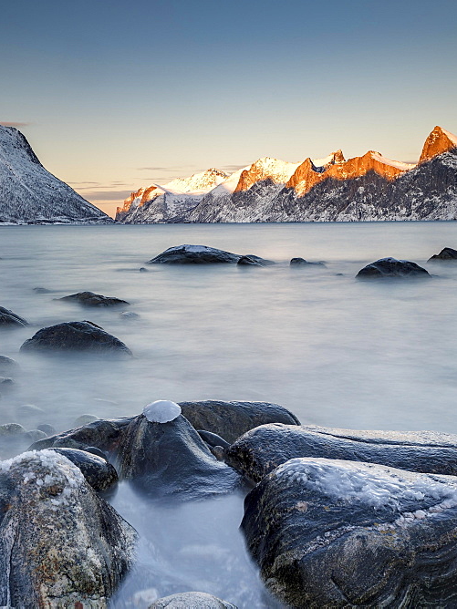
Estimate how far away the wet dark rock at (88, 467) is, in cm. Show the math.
Edge pixels: (59, 447), (109, 491)
Real span ~ 37.4 cm
Span in the image = sqrt((109 - 59)**2 + (491 - 447)**2) = 67 px
Focal length ~ 540 px
Distance = focal length * real span / span in the image = 540 * 37.4 / 67 = 301.4 cm
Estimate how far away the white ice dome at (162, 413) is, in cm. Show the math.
Edge pixels: (142, 411), (181, 411)
Real span ~ 25.5 cm
Span in the image = 181 - 142 = 39 px
Distance = focal length * real span / span in the image = 540 * 25.5 / 39 = 353.1 cm
